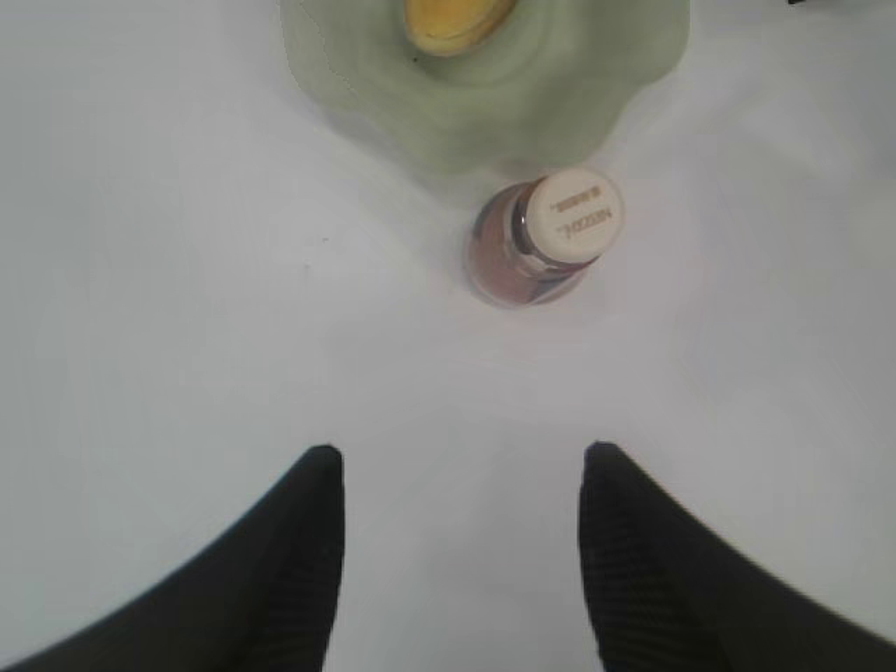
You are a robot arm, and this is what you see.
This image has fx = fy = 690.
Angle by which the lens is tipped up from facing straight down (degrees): 3
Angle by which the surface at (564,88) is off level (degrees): 54
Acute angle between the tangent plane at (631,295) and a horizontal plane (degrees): 0
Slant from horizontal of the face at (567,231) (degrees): 13
